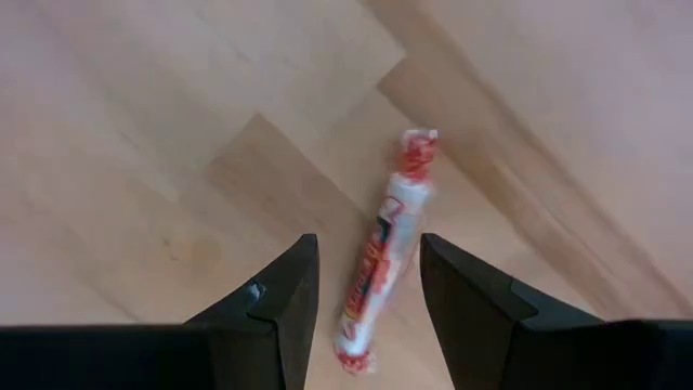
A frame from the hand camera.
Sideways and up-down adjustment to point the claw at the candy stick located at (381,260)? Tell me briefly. Just 2 millimeters right and 6 millimeters down.
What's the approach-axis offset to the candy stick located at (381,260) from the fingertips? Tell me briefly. I'd say 5 millimeters.
